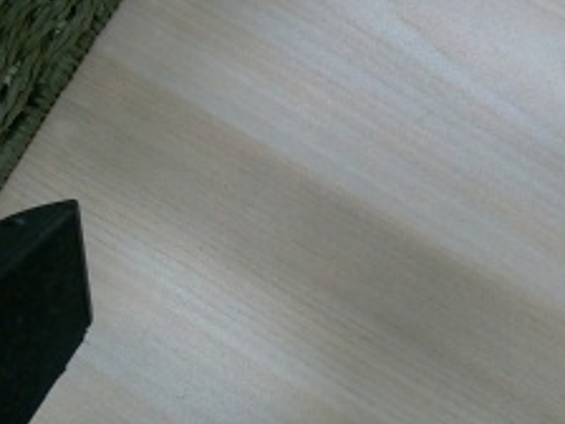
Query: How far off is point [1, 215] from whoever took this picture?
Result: 0.171 metres
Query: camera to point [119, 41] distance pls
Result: 0.169 metres
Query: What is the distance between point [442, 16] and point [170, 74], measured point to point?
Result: 0.084 metres
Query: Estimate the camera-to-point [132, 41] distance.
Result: 0.169 metres
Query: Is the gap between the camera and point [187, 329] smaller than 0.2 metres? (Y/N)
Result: Y
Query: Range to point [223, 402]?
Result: 0.160 metres
